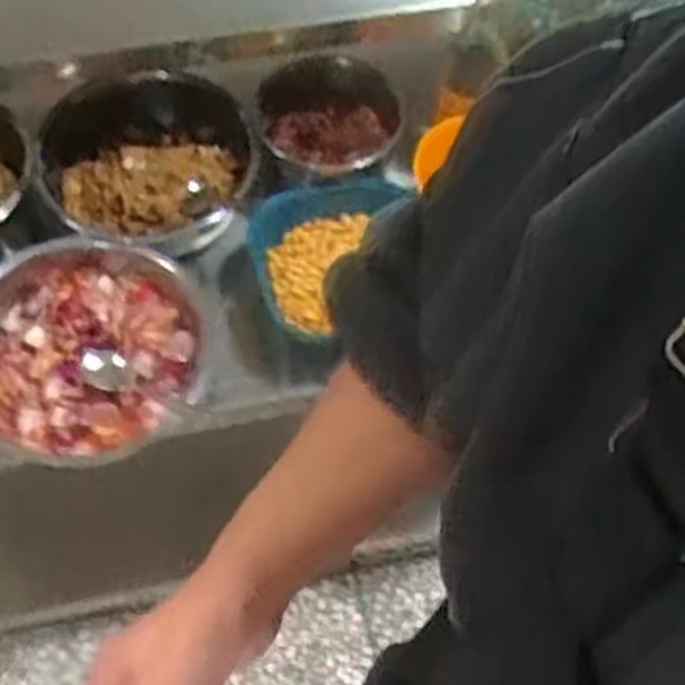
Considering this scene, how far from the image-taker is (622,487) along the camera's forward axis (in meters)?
0.259

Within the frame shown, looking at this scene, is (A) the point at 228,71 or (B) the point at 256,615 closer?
(B) the point at 256,615

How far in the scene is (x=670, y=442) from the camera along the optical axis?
241mm

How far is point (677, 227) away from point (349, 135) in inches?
36.24

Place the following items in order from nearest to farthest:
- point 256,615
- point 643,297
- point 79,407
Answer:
1. point 643,297
2. point 256,615
3. point 79,407

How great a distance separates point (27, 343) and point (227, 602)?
579mm

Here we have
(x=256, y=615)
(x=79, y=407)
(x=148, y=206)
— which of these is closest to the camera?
(x=256, y=615)

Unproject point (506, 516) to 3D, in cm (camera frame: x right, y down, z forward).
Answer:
(5.1, 5.4, 31.5)

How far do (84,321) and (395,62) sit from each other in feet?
1.431

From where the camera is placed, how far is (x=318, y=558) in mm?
487

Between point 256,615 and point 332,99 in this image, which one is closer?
point 256,615

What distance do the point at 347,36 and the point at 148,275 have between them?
1.094ft

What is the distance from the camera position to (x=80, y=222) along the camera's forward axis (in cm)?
102.9

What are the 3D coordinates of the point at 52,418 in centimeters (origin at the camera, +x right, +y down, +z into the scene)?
(-27.3, 7.2, 93.4)

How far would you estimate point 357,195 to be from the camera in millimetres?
1071

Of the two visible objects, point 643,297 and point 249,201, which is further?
point 249,201

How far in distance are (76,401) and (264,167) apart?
317mm

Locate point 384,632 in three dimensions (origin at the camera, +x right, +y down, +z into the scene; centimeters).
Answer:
(6.2, 43.1, 149.6)

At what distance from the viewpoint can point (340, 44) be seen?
1.071m

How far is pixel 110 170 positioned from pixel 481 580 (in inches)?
33.39

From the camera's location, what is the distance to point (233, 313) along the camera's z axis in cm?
100.2

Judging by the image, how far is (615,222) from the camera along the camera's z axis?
0.248 m

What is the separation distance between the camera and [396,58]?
1090mm
